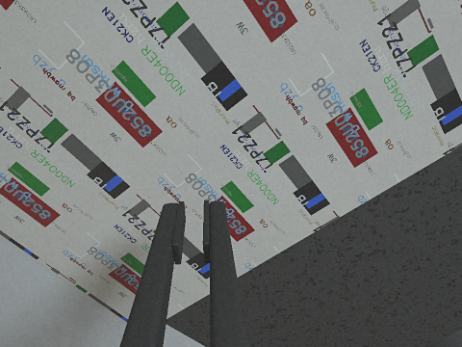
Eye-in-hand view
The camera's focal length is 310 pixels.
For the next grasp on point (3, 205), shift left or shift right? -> From what I can see, left.
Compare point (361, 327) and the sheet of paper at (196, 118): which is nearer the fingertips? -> The sheet of paper, it's closer.
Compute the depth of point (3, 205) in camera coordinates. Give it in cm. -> Maybe 16.6 centimeters.
